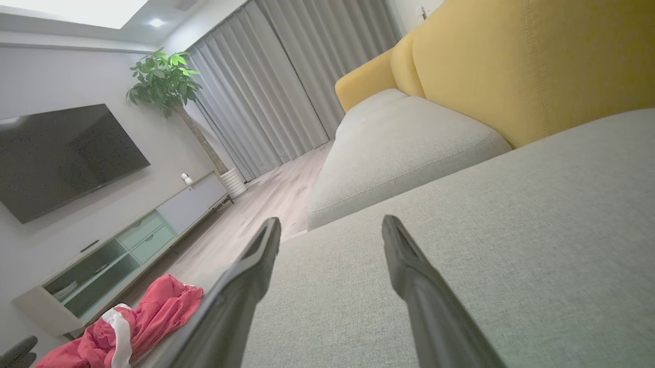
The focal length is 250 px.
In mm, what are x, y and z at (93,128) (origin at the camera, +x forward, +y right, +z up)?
(2254, -2170, 710)

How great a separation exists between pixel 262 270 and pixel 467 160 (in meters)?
0.628

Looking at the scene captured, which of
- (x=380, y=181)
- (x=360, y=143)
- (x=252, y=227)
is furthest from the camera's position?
(x=252, y=227)

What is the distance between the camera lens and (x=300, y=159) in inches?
146.23

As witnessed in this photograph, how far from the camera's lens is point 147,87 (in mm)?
2872

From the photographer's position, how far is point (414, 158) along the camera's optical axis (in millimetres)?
649

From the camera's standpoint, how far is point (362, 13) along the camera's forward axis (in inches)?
122.88

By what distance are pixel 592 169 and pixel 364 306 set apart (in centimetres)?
29.7

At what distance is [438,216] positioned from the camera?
1.087ft

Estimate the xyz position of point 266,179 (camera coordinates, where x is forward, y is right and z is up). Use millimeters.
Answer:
(3597, -871, 356)

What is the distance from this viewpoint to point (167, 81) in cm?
292.5

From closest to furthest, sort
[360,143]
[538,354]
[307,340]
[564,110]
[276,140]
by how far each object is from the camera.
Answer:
[538,354] → [307,340] → [564,110] → [360,143] → [276,140]

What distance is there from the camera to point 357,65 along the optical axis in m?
3.383

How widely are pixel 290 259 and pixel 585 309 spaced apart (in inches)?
14.25

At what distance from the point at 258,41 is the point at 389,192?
3.662 m

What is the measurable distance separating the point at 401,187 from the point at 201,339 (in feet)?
2.034

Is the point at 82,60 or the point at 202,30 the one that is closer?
the point at 82,60

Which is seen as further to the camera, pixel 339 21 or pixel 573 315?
pixel 339 21

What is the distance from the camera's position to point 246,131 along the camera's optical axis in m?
3.941

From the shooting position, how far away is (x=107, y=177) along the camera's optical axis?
2.229m

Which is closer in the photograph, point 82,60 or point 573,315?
point 573,315

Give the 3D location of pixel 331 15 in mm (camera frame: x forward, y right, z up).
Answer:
(3164, 50, 2413)

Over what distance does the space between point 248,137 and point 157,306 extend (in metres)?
3.876
